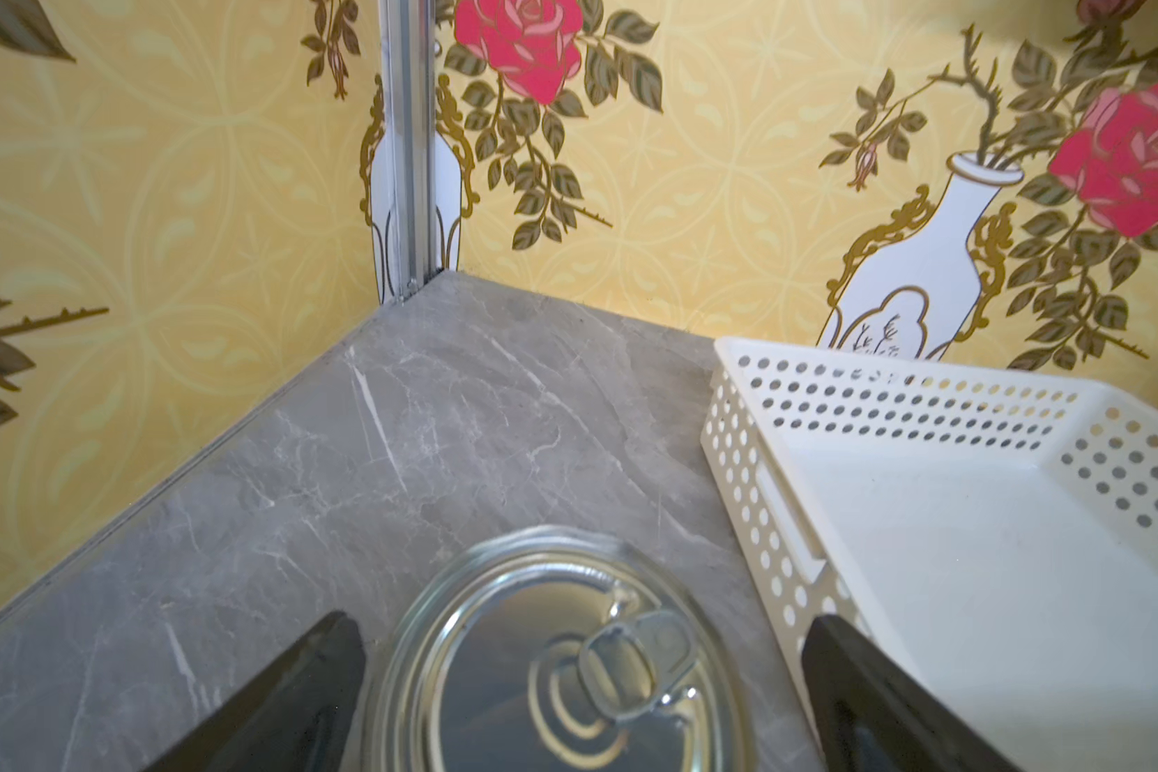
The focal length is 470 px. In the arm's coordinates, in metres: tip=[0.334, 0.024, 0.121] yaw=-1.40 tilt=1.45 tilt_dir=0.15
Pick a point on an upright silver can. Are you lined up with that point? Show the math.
Upright silver can: at (553, 702)
Where the gripper would land if lowered straight down: (561, 694)
Error right in the image ≈ -0.001 m
Error up in the image ≈ -0.002 m
Image right, in the arm's axes = (cos(yaw), sin(yaw)) = (cos(-1.40), sin(-1.40)) = (0.170, -0.985)
Image up, in the arm's axes = (-sin(yaw), cos(yaw)) = (0.985, 0.170)
Move = error right × image right + error up × image up = -0.001 × (0.170, -0.985) + (-0.002) × (0.985, 0.170) = (-0.002, 0.001) m
Goal = tip + move = (0.334, 0.024) + (-0.002, 0.001) = (0.332, 0.025) m
Length of the move = √((-0.002)² + 0.001²) = 0.002 m
Lined up (within 0.02 m)? 0.002 < 0.02, so yes
